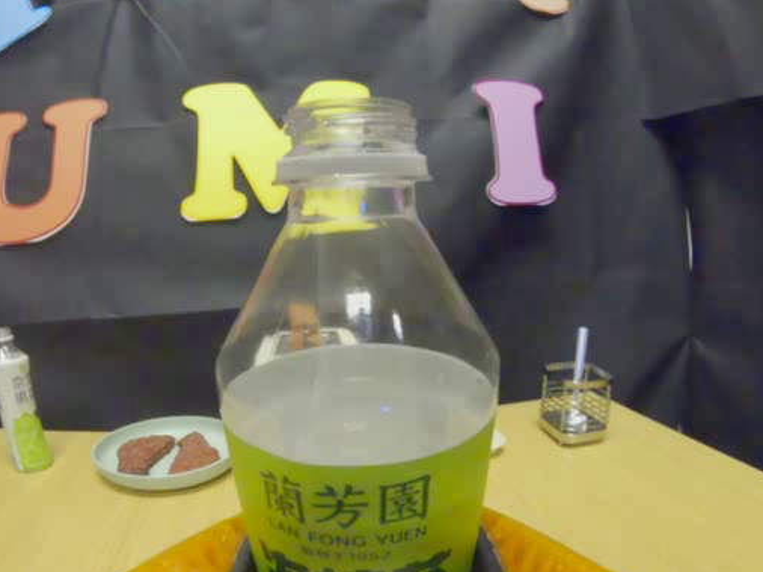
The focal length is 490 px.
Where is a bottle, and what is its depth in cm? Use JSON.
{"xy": [359, 352], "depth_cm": 8.9}
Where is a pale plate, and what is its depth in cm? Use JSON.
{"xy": [184, 423], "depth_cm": 64.9}
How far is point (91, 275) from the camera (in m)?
0.699
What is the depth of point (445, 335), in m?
0.095
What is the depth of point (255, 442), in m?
0.090
